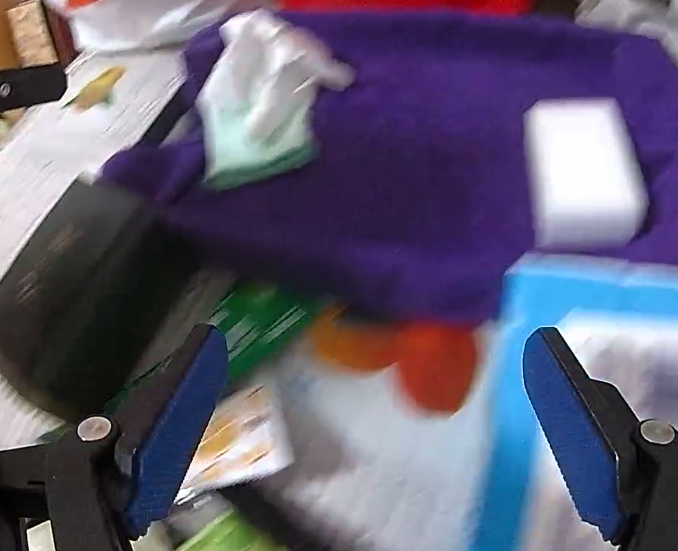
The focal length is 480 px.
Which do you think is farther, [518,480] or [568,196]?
[568,196]

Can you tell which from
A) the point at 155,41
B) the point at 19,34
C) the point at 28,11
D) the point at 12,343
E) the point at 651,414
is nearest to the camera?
the point at 651,414

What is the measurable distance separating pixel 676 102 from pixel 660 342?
0.533 ft

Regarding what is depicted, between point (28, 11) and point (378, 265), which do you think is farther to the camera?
point (28, 11)

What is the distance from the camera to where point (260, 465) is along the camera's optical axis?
0.640ft

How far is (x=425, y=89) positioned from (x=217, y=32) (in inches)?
7.10

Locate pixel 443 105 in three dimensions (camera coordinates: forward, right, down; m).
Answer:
(0.299, 0.068, -0.112)

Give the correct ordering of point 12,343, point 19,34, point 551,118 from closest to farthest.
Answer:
point 12,343 < point 551,118 < point 19,34

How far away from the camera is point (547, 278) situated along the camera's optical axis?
16.5 cm

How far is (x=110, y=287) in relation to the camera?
0.222 metres

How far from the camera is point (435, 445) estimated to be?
0.666ft

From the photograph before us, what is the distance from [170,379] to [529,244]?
19.7 centimetres

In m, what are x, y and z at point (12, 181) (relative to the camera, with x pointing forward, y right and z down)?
(0.379, -0.316, -0.076)

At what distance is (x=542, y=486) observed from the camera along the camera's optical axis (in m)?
0.132

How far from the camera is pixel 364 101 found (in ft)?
1.037

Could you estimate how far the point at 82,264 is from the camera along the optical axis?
0.216 metres

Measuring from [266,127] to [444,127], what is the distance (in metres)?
0.115

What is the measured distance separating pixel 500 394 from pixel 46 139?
17.90 inches

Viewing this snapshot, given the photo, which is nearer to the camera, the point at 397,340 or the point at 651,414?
the point at 651,414

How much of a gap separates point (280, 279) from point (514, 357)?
0.128m

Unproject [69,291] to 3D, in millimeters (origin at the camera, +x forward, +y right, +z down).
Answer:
(210, -131, 12)

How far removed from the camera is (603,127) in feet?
0.732

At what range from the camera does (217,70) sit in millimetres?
304
